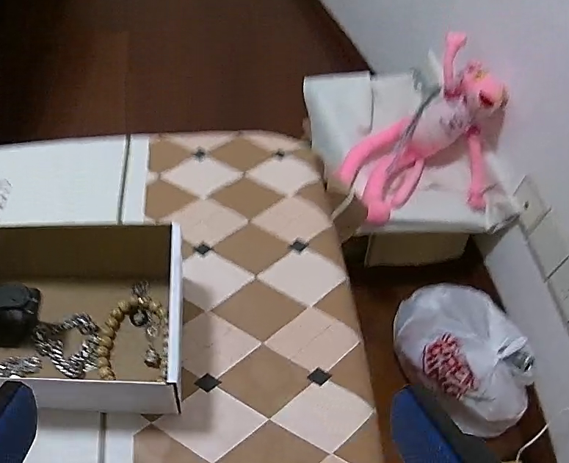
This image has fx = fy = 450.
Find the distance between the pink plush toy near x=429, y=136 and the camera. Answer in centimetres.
Approx. 84.9 centimetres.

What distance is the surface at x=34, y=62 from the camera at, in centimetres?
Approx. 133.6 centimetres.

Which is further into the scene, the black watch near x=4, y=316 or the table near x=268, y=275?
The table.

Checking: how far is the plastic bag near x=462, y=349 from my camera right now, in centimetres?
Approx. 66.3 centimetres.

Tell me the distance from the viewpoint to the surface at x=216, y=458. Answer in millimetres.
Approx. 281 millimetres.

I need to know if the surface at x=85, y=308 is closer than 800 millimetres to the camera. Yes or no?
Yes.

